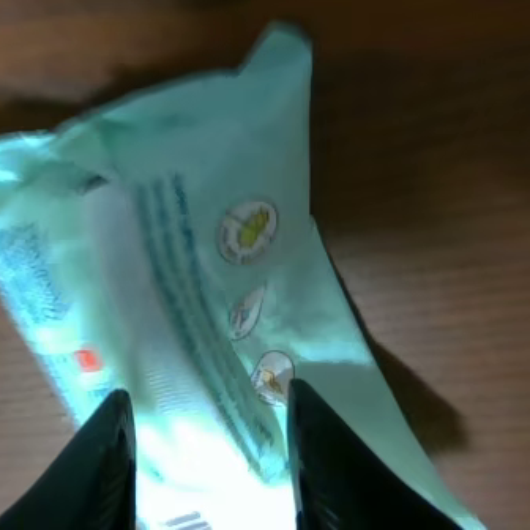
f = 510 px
Would the gripper have to move left or right to meet the green packet located at (131, 216)?
Left.
Estimate how much forward motion is left before the fingertips draw level with the green packet located at (131, 216).
27mm.
In the robot's wrist image, does the tool tip move up or down to aim at the green packet located at (131, 216)?
Up.
